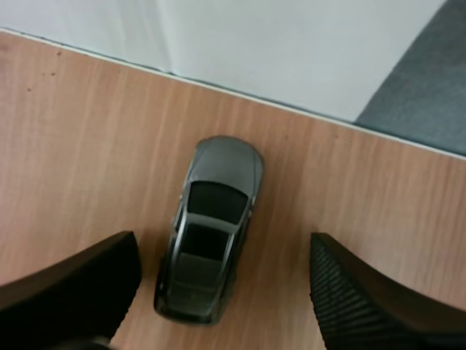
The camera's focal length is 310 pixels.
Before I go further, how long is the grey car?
62 mm.

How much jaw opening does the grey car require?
24 mm.

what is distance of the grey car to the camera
99 mm.

